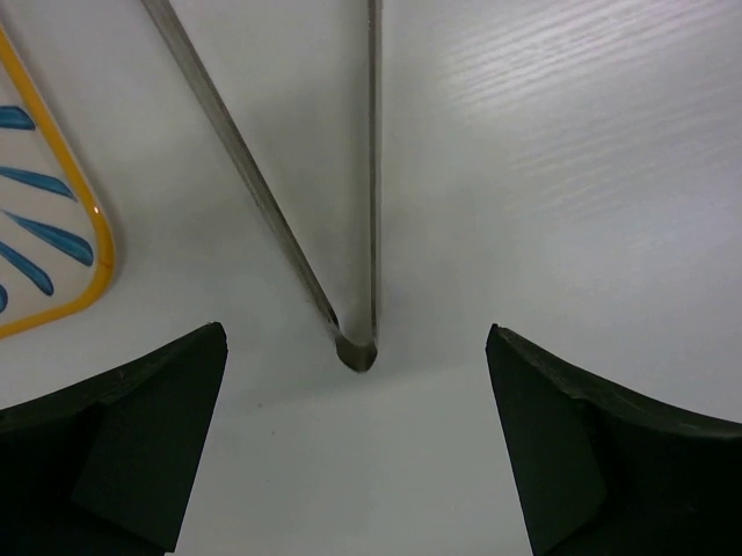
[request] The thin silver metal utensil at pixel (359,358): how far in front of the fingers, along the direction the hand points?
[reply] Still 1.8in.
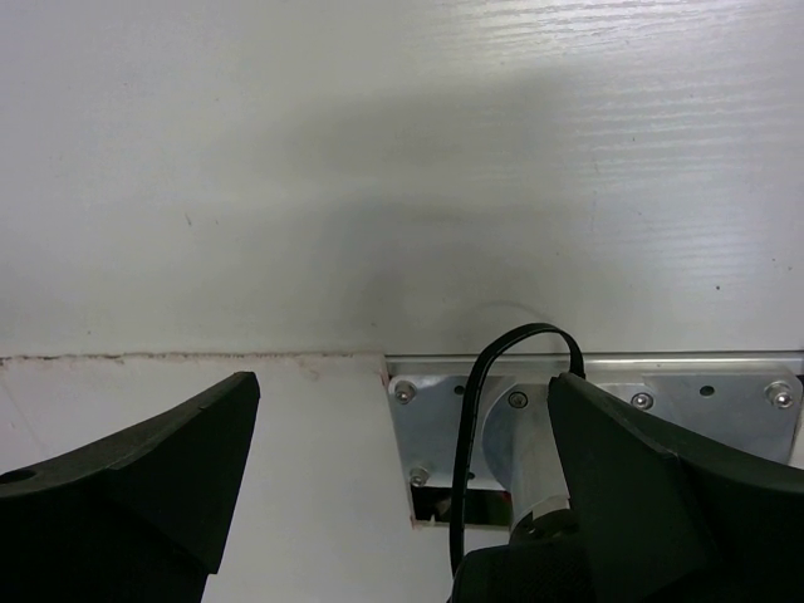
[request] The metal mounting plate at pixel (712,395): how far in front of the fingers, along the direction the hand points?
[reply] Still 1.4in.
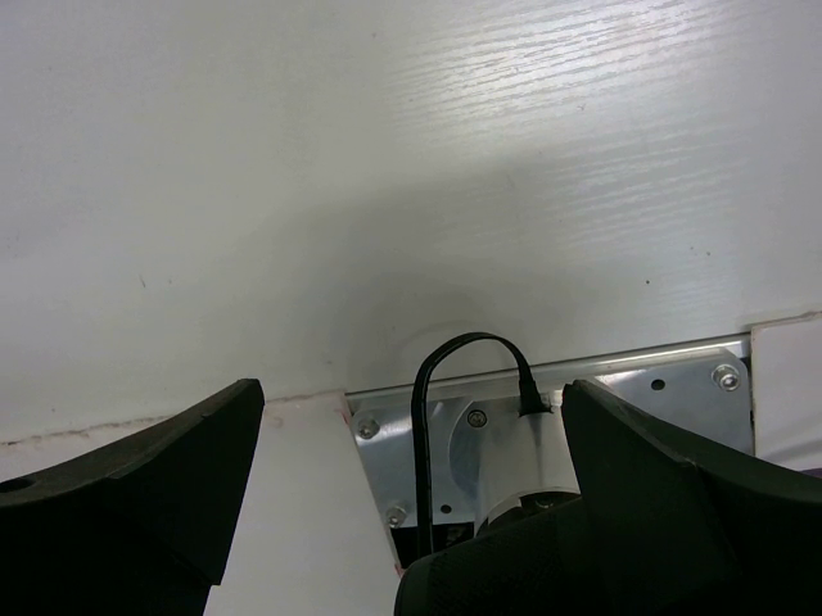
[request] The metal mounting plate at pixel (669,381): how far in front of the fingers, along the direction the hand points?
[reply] Still 1.9in.
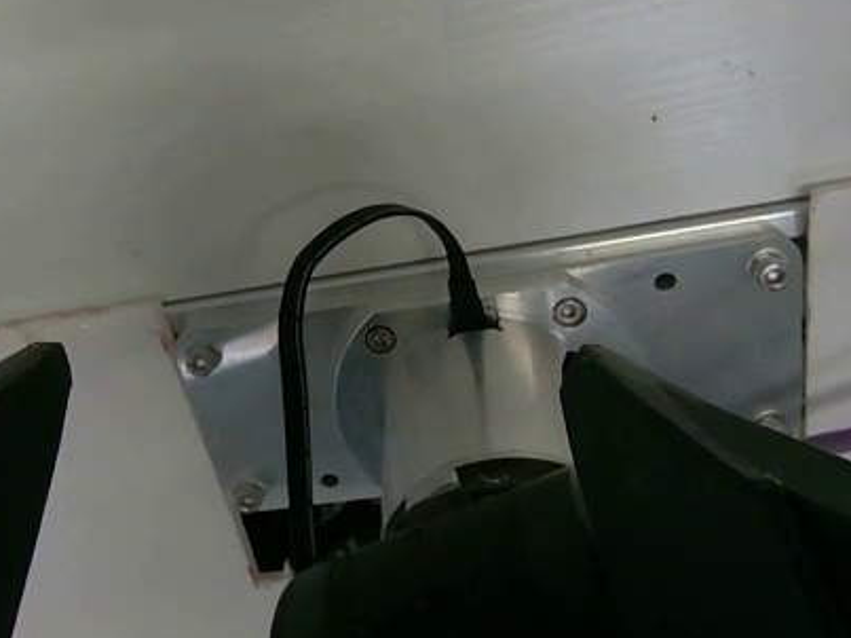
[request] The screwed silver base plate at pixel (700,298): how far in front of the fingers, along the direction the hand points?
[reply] Still 2.3in.
